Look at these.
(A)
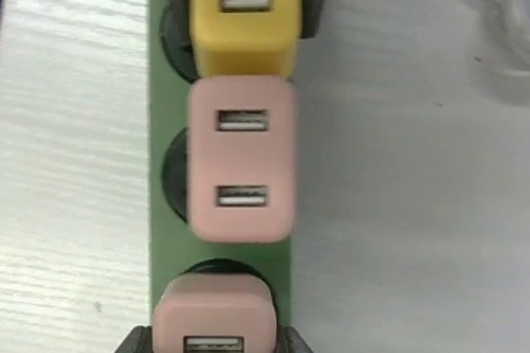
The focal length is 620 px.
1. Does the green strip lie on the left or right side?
Left
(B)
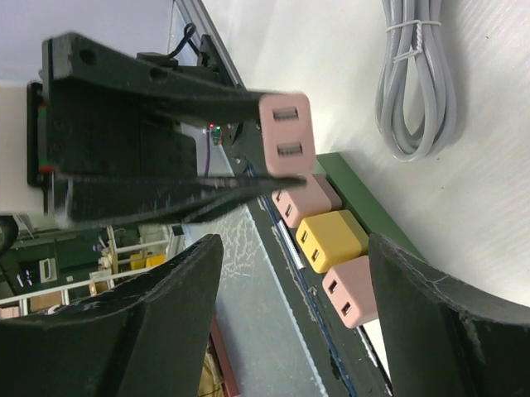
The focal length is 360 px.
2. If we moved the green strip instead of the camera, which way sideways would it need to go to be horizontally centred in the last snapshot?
Left
